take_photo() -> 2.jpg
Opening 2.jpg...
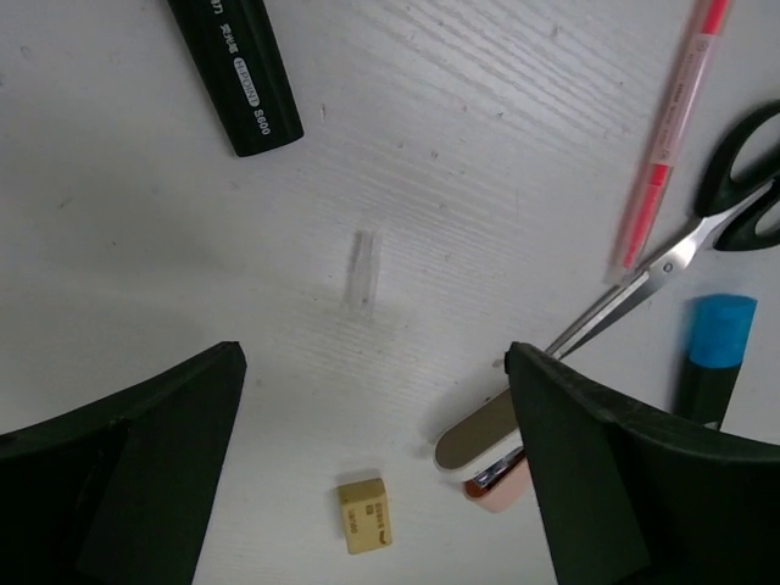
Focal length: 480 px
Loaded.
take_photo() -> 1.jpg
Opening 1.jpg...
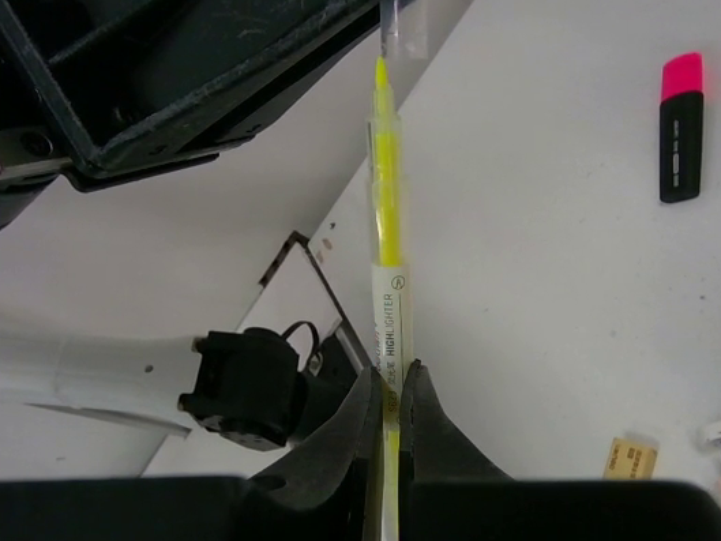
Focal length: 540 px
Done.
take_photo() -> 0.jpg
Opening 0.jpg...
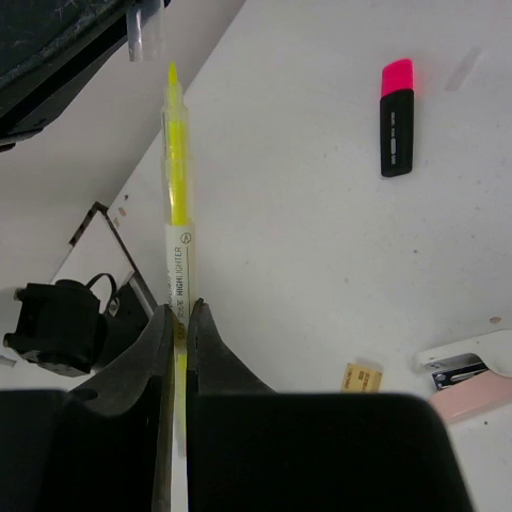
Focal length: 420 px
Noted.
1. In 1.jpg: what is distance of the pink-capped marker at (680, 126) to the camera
34.2 centimeters.
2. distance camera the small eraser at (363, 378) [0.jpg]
29.1 centimeters.
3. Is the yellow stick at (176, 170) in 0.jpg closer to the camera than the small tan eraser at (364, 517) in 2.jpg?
Yes.
